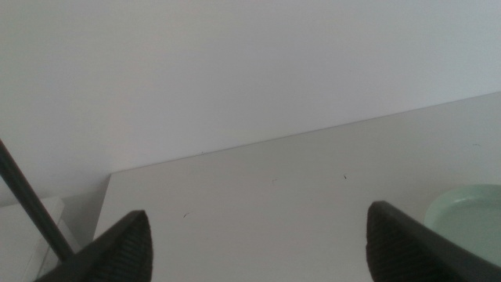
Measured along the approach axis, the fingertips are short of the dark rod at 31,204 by 28.2 cm.
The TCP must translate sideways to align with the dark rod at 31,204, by 27.3 cm left.
